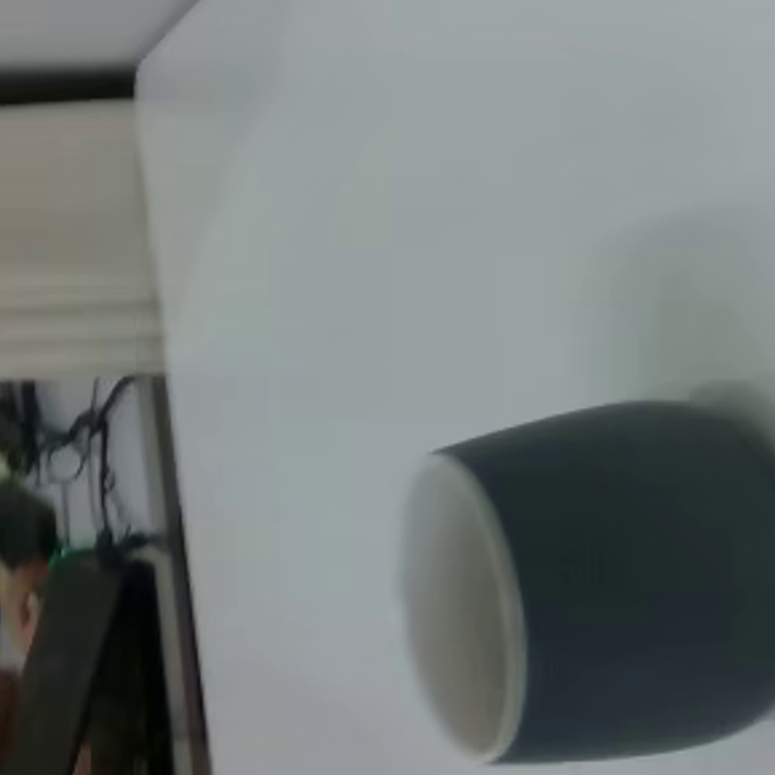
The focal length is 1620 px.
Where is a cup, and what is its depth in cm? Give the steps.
Pixel: (610, 570)
Opposite edges: (583, 413), (640, 756)
Apparent size = sqrt((640 - 583)^2 + (756 - 413)^2) = 348 px
Actual size: about 8.7 cm
Depth = focal length * actual size / apparent size = 1620 * 8.7 / 348 = 40.5 cm
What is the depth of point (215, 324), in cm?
89.9
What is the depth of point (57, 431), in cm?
171.5
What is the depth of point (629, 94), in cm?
47.4
